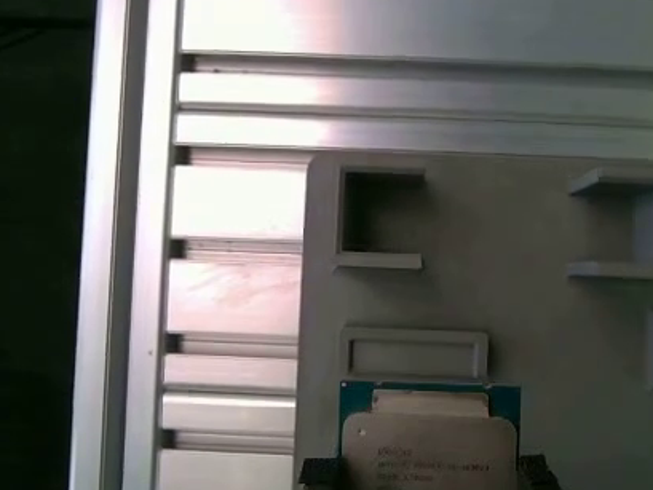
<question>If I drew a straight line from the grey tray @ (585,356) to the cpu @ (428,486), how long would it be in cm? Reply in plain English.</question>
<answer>approx 12.8cm</answer>
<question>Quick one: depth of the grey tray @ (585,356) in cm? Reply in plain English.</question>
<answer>Around 24.8cm.</answer>
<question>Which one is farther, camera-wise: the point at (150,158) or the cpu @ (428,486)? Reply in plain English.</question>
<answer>The point at (150,158), I'd say.</answer>
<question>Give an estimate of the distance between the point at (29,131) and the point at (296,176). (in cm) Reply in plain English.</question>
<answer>Roughly 106.7cm.</answer>
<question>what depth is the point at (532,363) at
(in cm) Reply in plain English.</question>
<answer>Looks like 25.1cm.</answer>
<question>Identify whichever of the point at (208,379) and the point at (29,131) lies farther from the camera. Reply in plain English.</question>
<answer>The point at (29,131), it's more distant.</answer>
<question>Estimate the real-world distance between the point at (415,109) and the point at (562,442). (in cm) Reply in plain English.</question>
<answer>Close to 15.0cm.</answer>
